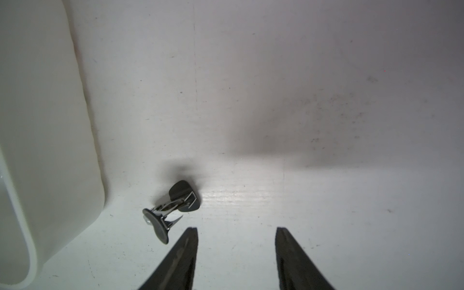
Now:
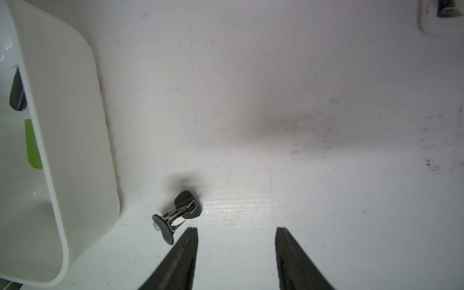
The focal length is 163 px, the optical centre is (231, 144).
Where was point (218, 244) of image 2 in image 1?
[218, 240]
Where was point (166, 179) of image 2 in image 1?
[160, 167]
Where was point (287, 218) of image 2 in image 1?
[300, 215]
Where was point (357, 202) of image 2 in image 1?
[381, 200]
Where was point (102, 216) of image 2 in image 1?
[82, 207]
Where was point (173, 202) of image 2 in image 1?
[168, 193]
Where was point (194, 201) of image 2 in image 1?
[193, 193]
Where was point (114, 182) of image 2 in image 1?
[96, 168]
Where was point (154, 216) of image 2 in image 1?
[145, 210]
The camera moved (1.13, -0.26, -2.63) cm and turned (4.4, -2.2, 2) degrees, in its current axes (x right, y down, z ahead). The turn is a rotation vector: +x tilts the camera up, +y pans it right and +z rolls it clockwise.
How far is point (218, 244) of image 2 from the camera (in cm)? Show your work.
In image 1: (218, 240)
Lens distortion: small, but non-square pixels can throw off triangulation
Depth: about 18.0 cm
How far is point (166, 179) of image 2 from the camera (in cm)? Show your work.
In image 1: (160, 167)
Lens distortion: small
Corrected for the turn = (160, 167) rotated by (-4.4, 2.2, -2) degrees = (167, 182)
Disparity in y = 182 - 179 = 3 px, too small to triangulate
Depth: about 17.8 cm
